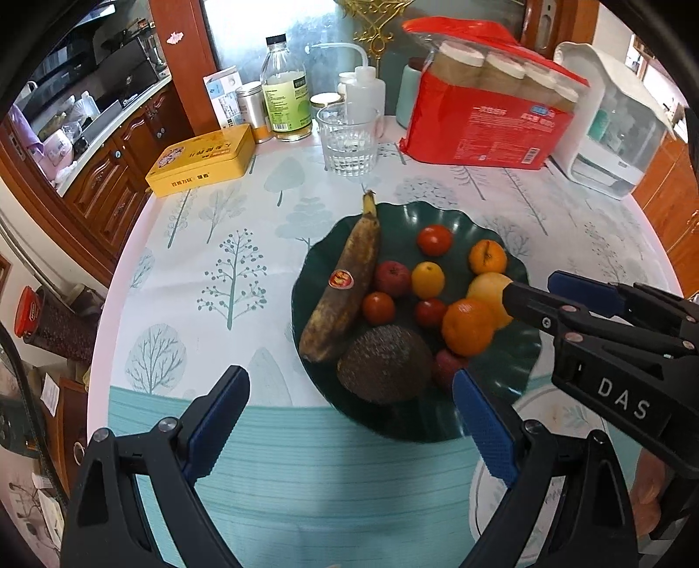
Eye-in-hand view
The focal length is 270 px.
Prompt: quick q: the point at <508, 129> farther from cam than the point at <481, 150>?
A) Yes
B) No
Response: B)

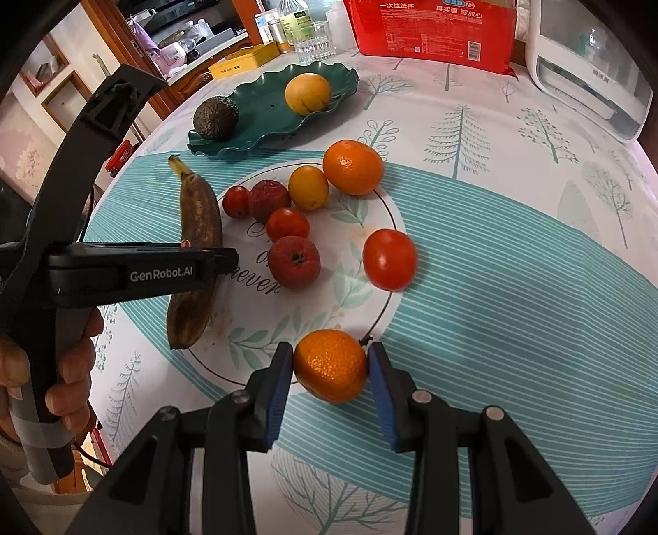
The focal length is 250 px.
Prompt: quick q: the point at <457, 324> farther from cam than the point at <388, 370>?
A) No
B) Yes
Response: B)

